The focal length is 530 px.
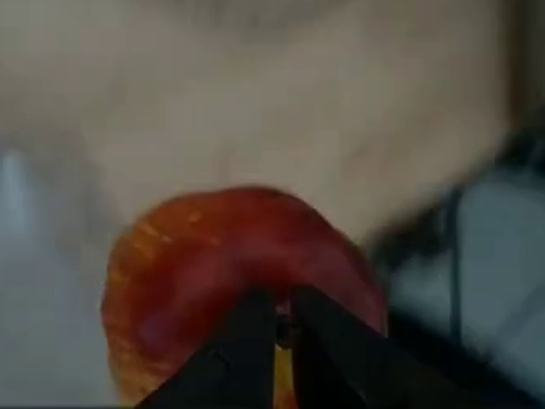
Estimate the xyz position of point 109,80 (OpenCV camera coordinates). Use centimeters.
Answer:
(-9.6, -7.2, 30.1)

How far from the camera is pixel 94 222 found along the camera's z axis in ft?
1.066

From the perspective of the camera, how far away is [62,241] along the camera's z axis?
0.315m

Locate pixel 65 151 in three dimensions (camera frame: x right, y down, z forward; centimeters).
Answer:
(-12.1, -3.1, 29.9)

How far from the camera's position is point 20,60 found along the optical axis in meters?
0.268

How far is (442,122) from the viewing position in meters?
0.504

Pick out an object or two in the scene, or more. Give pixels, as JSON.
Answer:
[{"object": "apple", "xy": [236, 288]}]

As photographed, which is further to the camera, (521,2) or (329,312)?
(521,2)

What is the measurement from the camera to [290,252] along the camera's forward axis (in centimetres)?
11.9

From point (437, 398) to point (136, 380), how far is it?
2.92 inches

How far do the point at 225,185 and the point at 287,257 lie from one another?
264mm

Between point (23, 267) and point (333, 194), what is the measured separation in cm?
25.3

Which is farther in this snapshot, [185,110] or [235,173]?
[235,173]

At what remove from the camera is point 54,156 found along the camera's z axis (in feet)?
0.971

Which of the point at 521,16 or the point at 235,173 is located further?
the point at 521,16

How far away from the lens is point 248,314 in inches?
3.44

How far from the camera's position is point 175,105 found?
13.10 inches

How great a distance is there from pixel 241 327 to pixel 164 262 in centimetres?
4.3
